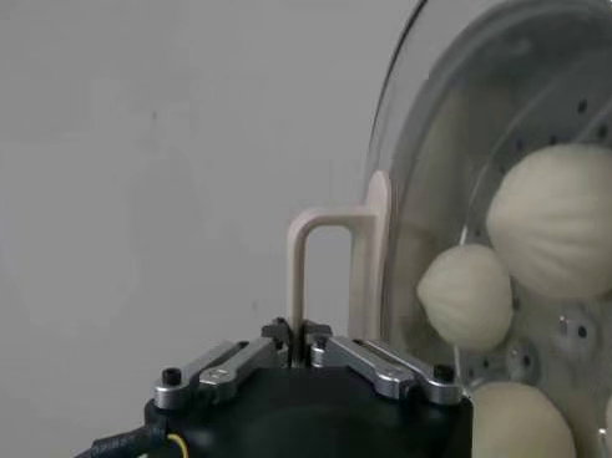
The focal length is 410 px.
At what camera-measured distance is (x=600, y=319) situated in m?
0.22

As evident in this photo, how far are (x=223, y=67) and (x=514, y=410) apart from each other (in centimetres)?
43.7

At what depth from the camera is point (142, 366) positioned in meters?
0.53

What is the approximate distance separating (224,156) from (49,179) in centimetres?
22.5

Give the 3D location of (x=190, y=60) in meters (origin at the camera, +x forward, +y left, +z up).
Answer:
(0.475, 0.138, 0.200)

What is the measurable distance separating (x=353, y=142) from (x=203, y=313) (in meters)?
0.29

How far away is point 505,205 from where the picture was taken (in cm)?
21.8

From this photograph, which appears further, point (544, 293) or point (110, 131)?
point (110, 131)

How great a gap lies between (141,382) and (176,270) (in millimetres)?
165

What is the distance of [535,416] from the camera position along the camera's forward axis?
9.10 inches

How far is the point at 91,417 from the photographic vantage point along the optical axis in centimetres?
53.4

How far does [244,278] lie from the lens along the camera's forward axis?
1.700 feet

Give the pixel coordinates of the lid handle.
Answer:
(297, 269)

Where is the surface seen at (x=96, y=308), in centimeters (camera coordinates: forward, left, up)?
(51.3, 27.5, -10.4)

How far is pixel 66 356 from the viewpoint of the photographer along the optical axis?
0.52 meters

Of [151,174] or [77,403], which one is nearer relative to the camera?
[151,174]

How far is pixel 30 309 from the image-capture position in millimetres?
511
